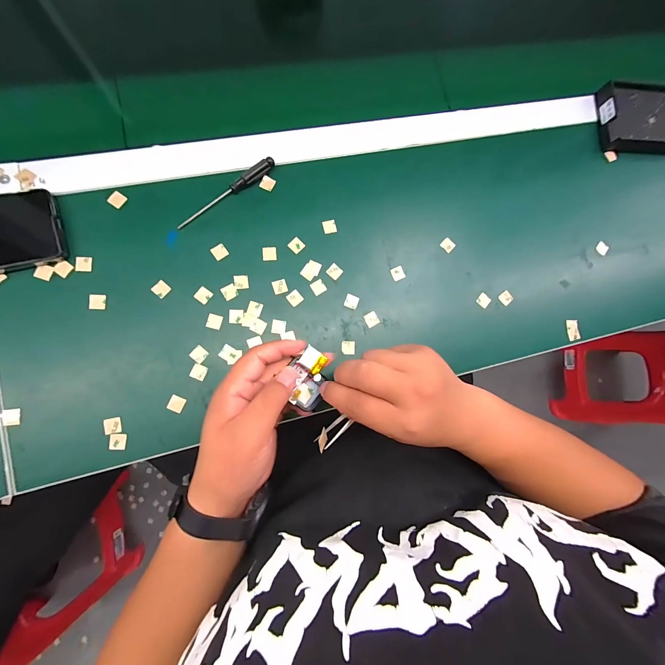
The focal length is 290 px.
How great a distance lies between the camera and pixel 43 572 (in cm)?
53.5

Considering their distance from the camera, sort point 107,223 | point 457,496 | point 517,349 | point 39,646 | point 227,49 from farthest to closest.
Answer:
point 227,49 → point 39,646 → point 517,349 → point 107,223 → point 457,496

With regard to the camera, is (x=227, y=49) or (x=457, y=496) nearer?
(x=457, y=496)

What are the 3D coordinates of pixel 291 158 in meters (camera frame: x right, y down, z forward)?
(-0.049, -0.208, 0.342)

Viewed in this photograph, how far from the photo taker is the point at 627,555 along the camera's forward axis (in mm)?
183

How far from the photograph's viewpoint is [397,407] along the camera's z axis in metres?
0.211

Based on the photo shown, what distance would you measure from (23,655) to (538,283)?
3.936ft

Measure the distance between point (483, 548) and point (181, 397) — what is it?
0.300 m

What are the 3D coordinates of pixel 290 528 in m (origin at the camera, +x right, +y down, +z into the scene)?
(-0.036, 0.169, 0.246)

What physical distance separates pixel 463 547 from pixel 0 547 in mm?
757

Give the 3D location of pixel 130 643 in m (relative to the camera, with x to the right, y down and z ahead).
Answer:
(-0.169, 0.261, 0.239)

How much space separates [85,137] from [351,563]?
2.201 ft

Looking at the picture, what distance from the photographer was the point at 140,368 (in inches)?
11.90

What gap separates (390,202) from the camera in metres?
0.365

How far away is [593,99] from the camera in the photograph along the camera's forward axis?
414 mm

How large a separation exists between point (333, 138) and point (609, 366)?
147.3 centimetres

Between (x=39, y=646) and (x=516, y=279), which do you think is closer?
(x=516, y=279)

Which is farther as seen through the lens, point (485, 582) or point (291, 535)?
point (291, 535)

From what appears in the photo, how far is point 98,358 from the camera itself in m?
0.298

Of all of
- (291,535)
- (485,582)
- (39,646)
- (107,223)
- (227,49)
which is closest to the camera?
(485,582)

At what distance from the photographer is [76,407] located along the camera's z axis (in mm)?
293

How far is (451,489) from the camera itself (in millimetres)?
282

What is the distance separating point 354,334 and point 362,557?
0.682 ft
